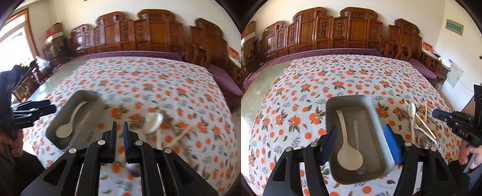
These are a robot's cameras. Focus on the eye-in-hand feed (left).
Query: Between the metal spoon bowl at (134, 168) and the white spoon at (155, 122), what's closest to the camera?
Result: The metal spoon bowl
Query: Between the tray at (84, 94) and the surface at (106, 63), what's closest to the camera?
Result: The tray at (84, 94)
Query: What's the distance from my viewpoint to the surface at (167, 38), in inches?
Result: 34.1 inches
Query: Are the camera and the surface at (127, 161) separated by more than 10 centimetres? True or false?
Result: False
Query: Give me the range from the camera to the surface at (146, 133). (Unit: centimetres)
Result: 22.2 centimetres
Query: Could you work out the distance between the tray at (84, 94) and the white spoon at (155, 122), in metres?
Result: 0.257 metres
